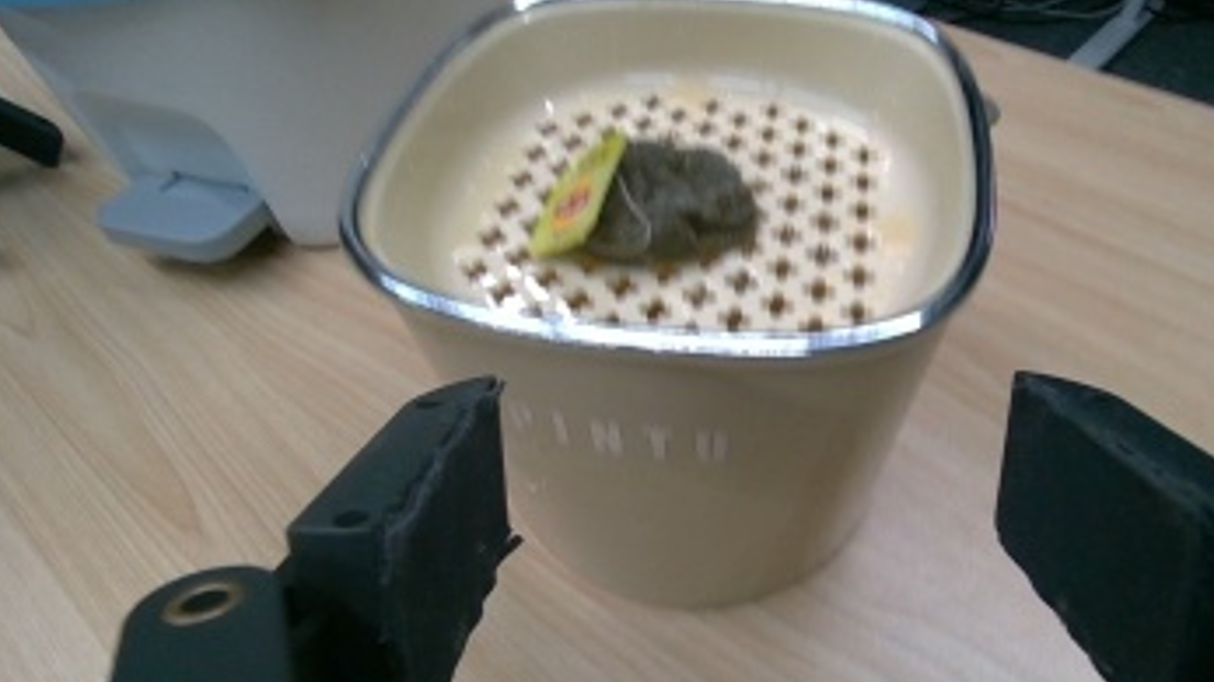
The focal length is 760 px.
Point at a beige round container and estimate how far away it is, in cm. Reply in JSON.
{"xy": [711, 375], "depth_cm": 14.5}
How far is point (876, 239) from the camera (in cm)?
18.9
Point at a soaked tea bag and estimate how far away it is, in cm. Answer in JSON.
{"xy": [680, 201], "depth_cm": 18.4}
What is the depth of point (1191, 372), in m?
0.294
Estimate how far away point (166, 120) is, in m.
0.305
